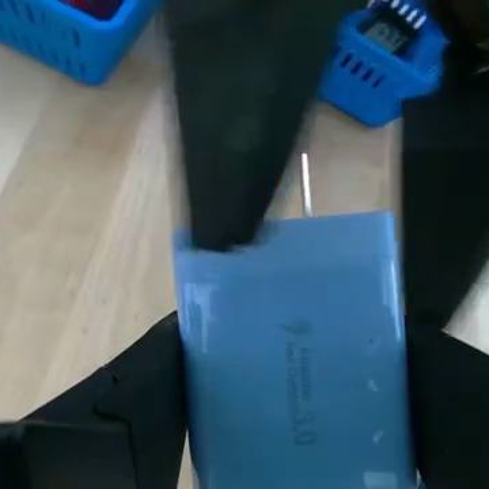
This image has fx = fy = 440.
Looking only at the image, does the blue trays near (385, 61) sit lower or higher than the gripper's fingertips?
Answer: higher
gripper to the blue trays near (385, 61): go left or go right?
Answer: right
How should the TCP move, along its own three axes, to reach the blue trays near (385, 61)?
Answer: 59 mm right; 69 mm up; 141 mm forward
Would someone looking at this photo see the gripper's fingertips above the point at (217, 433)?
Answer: yes
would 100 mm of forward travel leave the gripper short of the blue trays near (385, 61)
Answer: yes
